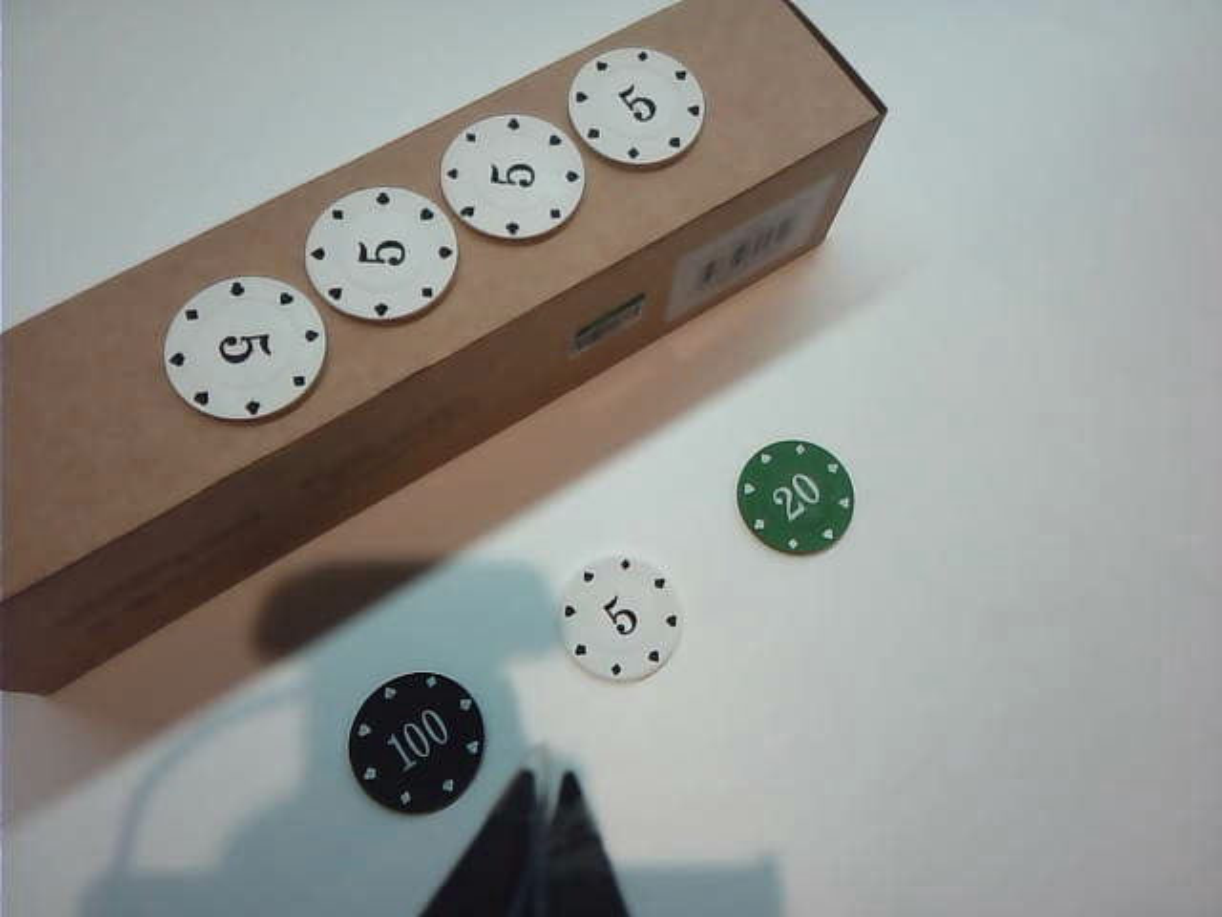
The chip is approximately 4.0 centimetres in width.
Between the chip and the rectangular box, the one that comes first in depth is the rectangular box.
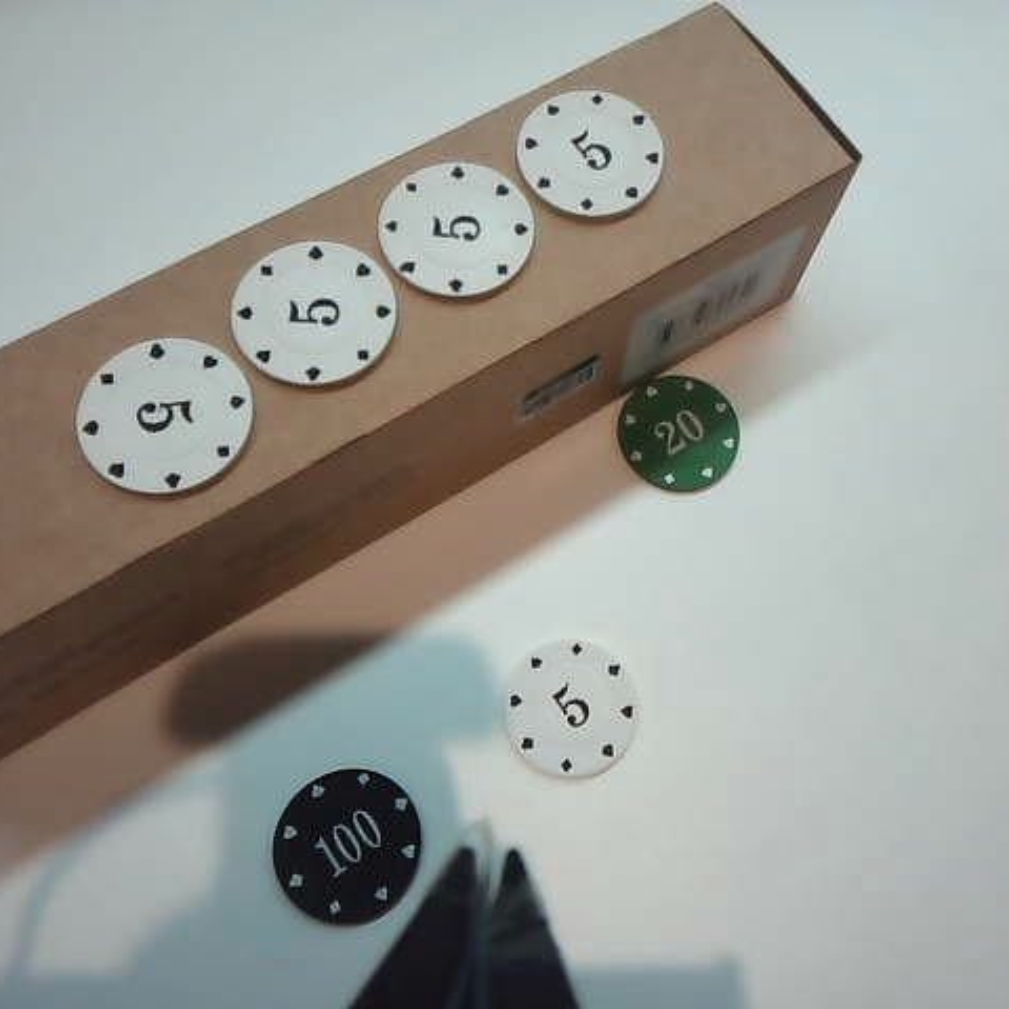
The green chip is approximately 3.9 centimetres in width.
